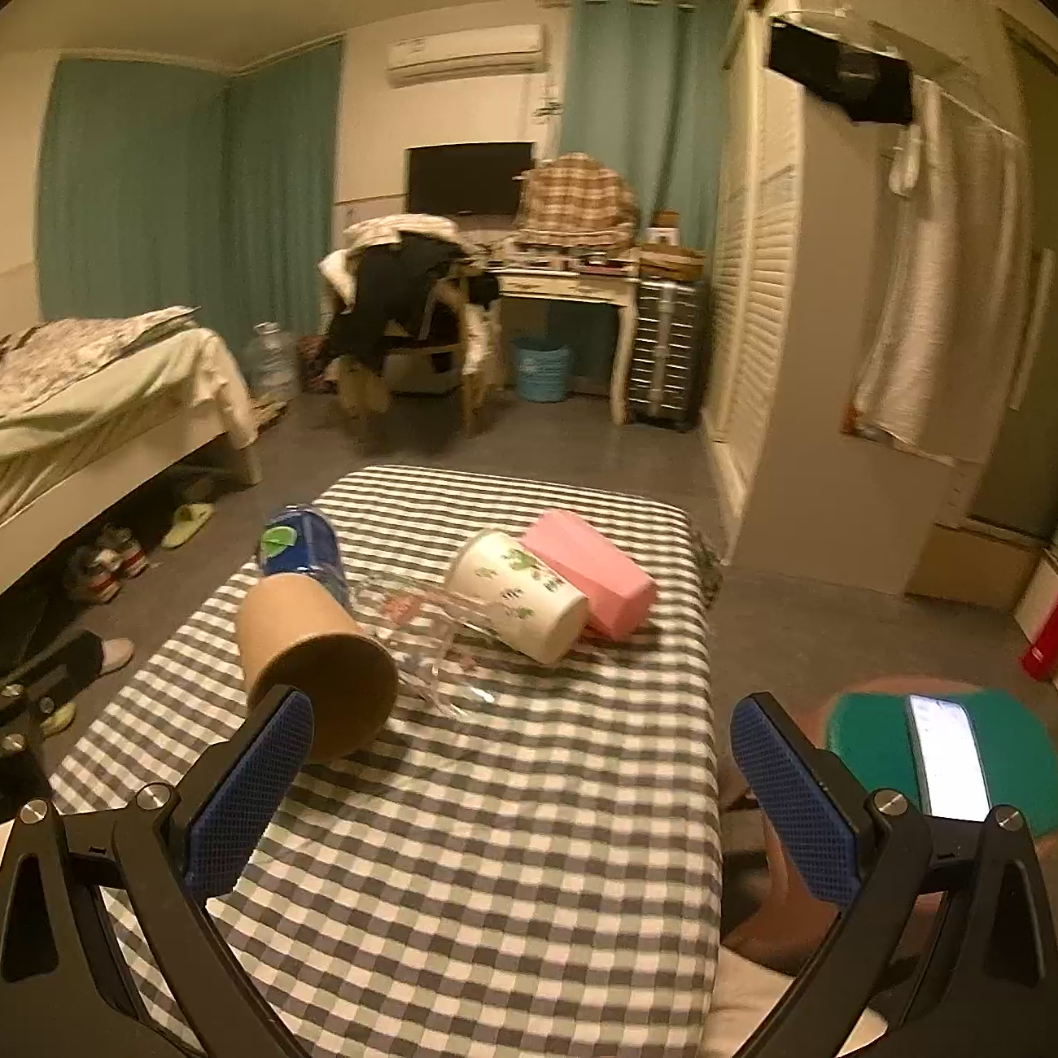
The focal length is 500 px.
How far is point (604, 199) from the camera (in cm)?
205.1
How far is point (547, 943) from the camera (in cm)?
17.2
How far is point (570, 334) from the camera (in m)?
2.49
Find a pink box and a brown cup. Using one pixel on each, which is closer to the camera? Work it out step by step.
Pink box: pixel (622, 592), depth ≈ 32.7 cm
Brown cup: pixel (296, 637), depth ≈ 22.2 cm
Comparison: 22.2 < 32.7
Closer: brown cup
